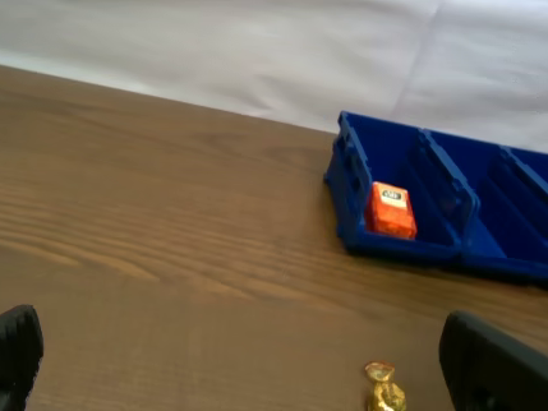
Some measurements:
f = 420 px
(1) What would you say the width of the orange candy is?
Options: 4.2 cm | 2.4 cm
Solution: 4.2 cm
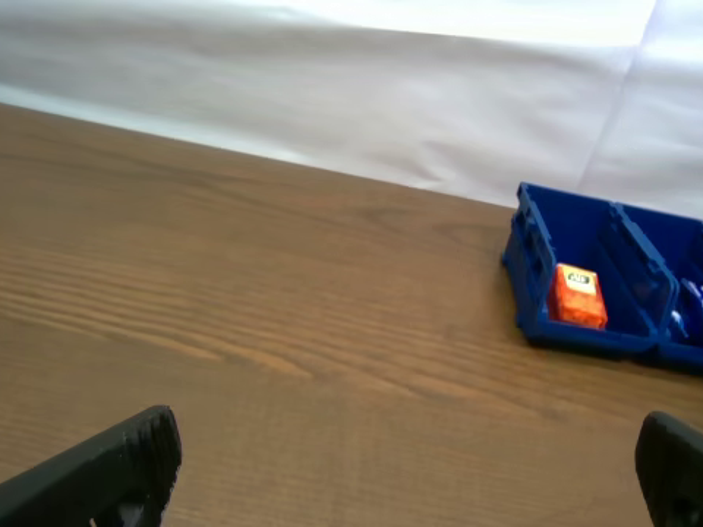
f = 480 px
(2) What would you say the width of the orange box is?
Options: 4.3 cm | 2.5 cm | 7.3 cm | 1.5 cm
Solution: 4.3 cm
